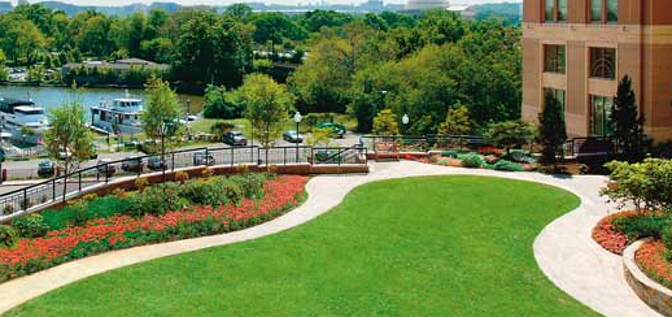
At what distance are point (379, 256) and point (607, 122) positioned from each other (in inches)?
1019

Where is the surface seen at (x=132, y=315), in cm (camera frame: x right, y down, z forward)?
(-452, 348, 2323)

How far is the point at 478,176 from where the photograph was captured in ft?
134

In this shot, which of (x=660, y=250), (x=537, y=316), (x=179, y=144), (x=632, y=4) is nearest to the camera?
(x=537, y=316)

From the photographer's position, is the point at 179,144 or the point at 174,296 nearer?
the point at 174,296

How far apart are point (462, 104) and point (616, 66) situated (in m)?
17.4

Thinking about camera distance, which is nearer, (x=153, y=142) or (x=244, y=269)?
(x=244, y=269)

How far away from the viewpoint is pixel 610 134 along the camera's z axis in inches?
1892

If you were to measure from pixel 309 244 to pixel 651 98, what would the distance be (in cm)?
2478

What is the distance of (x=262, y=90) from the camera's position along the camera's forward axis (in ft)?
155

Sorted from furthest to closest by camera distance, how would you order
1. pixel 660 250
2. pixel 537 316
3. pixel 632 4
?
pixel 632 4
pixel 660 250
pixel 537 316

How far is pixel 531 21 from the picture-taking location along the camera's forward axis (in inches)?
2244

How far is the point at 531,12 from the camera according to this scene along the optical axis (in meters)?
57.0

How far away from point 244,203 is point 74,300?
10.9 m

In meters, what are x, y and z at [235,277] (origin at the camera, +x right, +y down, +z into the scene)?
(-2.52, 2.98, 26.40)

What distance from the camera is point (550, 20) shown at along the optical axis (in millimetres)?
55355

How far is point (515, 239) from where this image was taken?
101 feet

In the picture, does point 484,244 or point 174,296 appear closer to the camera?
point 174,296

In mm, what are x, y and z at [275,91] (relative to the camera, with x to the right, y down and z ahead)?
(-2703, -2967, 47155)

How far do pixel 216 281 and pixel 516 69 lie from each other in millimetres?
48216

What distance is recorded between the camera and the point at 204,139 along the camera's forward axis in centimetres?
6915

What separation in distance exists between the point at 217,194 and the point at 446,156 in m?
15.5

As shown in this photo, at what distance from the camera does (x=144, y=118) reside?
1855 inches
